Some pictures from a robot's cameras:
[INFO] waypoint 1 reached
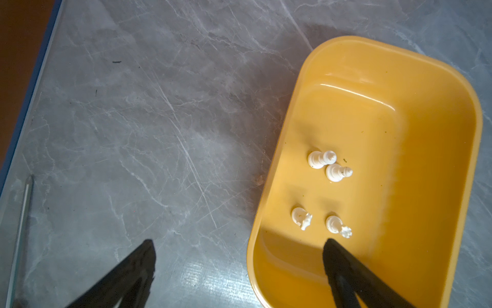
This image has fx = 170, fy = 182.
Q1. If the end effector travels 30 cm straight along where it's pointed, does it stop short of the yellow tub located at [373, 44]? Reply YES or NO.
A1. NO

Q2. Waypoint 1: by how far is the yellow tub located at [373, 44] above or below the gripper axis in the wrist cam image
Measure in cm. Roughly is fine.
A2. 10 cm up

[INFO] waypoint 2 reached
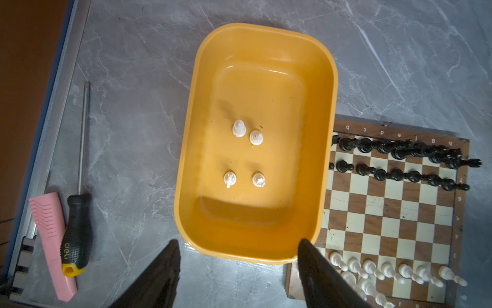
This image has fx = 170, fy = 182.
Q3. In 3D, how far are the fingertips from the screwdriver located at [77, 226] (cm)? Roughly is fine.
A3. 26 cm

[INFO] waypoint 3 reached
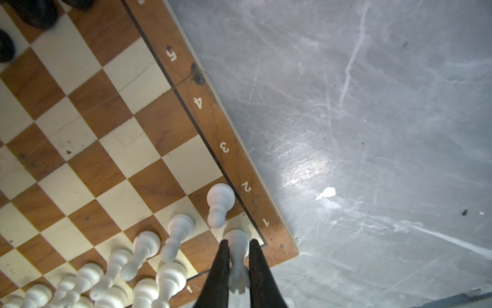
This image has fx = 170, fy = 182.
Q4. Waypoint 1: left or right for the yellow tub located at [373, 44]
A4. right

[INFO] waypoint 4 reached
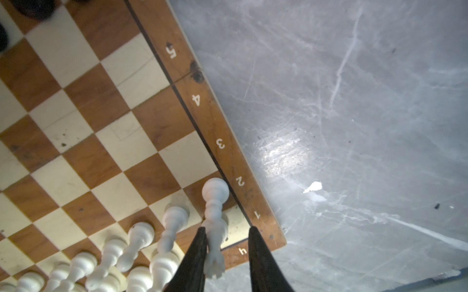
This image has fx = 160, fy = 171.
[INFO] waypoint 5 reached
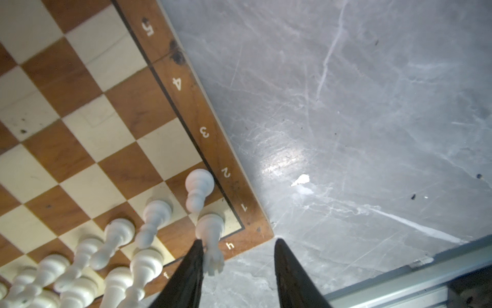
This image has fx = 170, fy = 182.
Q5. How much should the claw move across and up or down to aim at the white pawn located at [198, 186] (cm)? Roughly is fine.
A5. 2 cm left, 3 cm up

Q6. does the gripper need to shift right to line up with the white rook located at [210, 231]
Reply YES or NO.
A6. NO

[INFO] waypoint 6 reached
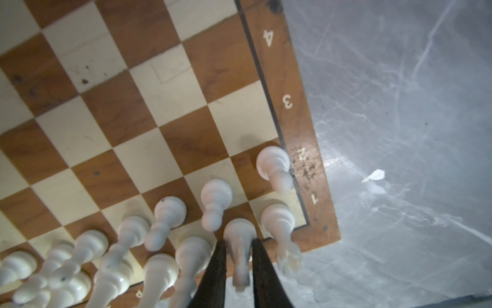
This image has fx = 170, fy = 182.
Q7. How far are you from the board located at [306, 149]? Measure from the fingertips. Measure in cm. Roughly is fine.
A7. 6 cm

